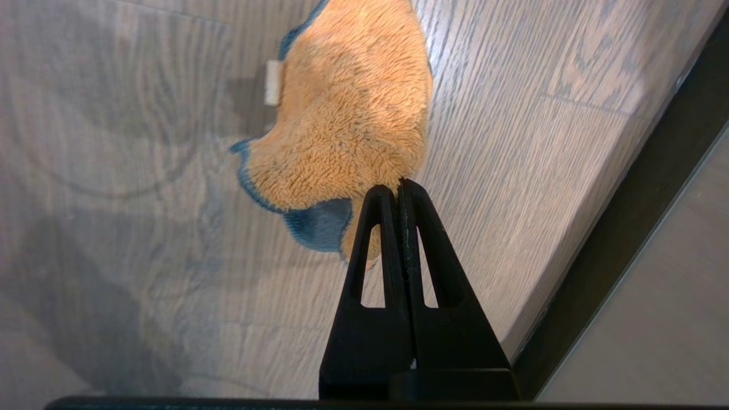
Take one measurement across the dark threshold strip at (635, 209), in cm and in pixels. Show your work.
True size ≈ 5.1 cm
Edges: (613, 196), (658, 223)
Apparent size = sqrt((658 - 613)^2 + (223 - 196)^2) = 52 px
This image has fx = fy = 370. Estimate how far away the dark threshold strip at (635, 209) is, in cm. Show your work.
Depth = focal length * true size / apparent size = 370 * 5.1 / 52 = 36.3 cm
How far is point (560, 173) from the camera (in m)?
0.372
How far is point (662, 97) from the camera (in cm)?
33.8
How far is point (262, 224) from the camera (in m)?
0.350
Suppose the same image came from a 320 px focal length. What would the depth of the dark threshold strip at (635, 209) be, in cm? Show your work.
Depth = focal length * true size / apparent size = 320 * 5.1 / 52 = 31.4 cm
